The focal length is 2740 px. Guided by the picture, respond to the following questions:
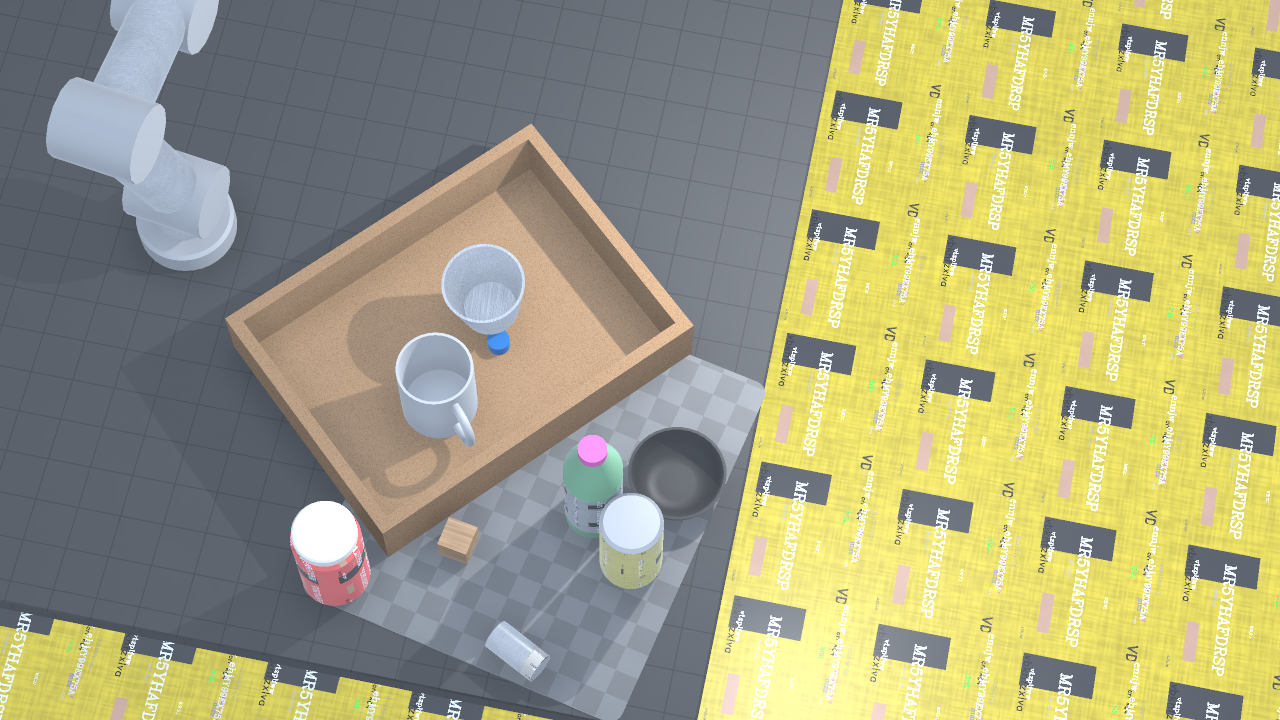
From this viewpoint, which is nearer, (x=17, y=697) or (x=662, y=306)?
(x=662, y=306)

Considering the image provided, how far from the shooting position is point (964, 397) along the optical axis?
375.8cm

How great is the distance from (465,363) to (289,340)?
0.21 m

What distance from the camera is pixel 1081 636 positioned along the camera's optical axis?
11.897 feet

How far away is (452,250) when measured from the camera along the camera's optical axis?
9.967 feet

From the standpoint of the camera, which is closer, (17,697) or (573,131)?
(573,131)

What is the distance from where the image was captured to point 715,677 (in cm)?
360.0

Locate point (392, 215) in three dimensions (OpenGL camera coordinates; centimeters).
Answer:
(-26.8, 15.7, -297.4)

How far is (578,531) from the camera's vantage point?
2906 millimetres

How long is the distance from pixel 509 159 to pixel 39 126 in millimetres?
541

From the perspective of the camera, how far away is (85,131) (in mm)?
2649

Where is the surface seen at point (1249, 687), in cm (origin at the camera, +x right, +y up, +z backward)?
(80.0, -43.0, -360.1)

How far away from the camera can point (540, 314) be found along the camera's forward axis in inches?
118.45

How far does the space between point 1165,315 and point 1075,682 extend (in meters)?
0.55

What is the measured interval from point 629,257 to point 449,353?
22.0cm

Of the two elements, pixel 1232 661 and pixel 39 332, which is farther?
pixel 1232 661

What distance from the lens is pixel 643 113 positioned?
3111mm
